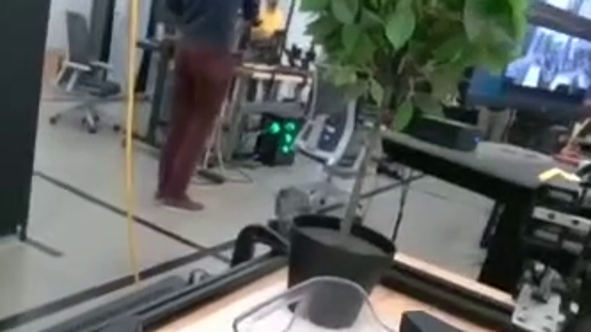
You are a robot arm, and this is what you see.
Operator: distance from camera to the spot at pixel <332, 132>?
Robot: About 402 cm
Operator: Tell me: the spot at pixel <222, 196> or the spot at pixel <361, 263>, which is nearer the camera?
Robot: The spot at pixel <361, 263>
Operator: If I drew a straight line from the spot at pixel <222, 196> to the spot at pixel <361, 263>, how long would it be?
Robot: About 358 cm
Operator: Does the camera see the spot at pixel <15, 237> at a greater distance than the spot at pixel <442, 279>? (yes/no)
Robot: Yes
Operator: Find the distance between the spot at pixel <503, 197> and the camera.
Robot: About 123 cm
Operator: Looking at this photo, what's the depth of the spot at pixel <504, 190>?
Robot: About 122 cm
